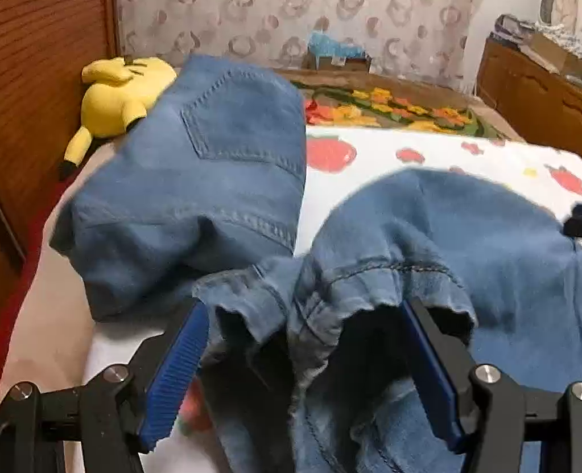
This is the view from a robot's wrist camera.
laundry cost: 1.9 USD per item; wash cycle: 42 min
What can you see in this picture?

Crumpled blue denim clothing, a yellow plush toy, patterned fabrics, wooden furniture and the black and blue gripper fingers.

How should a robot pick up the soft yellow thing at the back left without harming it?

Grip it gently around its body and lift slowly, without pulling on its limbs.

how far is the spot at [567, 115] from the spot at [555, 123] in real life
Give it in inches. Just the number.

3.6

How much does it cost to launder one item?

1.9 USD

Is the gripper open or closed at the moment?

It's open.

